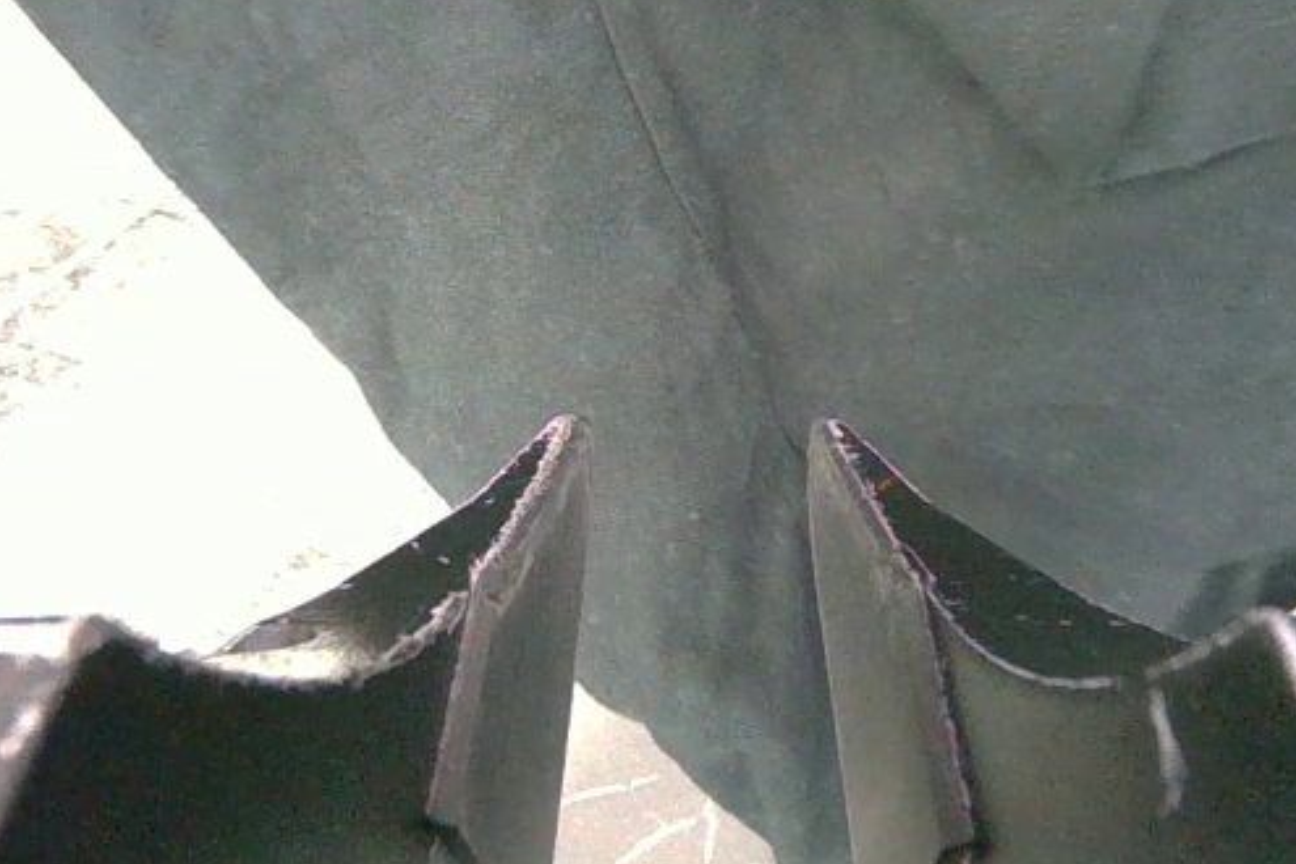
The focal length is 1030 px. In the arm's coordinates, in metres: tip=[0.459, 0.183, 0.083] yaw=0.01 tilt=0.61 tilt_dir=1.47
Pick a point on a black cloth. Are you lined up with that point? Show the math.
Black cloth: at (1004, 69)
Spot straight below the gripper: (678, 326)
Offset right in the image ≈ 0.062 m
Offset up in the image ≈ 0.050 m
Image right, in the arm's axes = (cos(yaw), sin(yaw)) = (cos(0.01), sin(0.01)) = (1.000, 0.010)
Image up, in the arm's axes = (-sin(yaw), cos(yaw)) = (-0.010, 1.000)
Move = offset right × image right + offset up × image up = 0.062 × (1.000, 0.010) + 0.050 × (-0.010, 1.000) = (0.061, 0.051) m
Target = tip + move = (0.459, 0.183) + (0.061, 0.051) = (0.520, 0.234) m
Length of the move = √(0.061² + 0.051²) = 0.080 m
Lined up (within 0.02 m)? 0.080 ≥ 0.02, so no
